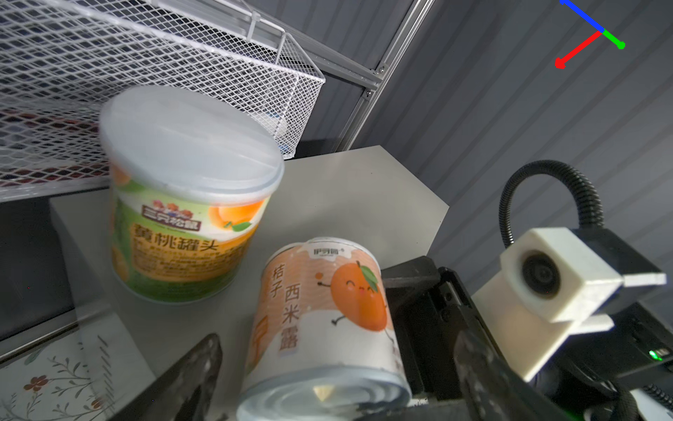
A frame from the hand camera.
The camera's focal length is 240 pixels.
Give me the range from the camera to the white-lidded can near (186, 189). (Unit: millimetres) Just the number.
90
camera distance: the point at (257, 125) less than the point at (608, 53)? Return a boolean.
True
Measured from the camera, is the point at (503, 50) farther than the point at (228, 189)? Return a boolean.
True
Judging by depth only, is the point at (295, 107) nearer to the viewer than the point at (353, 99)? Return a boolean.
True
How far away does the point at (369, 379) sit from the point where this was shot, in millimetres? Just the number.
83
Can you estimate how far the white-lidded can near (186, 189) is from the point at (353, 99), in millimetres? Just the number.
612
